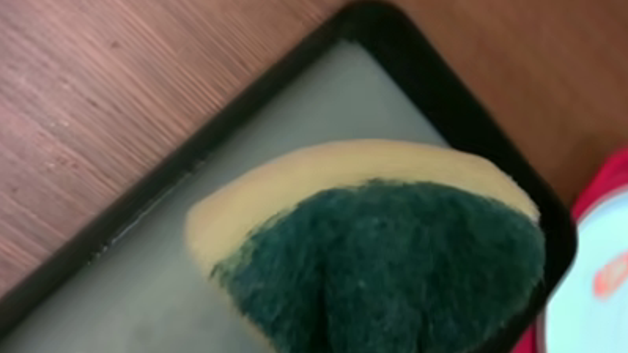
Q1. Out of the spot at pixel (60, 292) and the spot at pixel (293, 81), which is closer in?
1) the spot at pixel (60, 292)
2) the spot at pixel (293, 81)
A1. 1

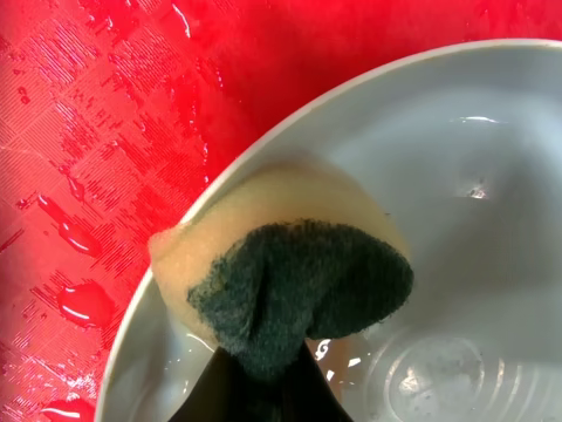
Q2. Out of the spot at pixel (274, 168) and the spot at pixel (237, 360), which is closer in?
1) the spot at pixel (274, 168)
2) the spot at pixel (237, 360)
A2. 2

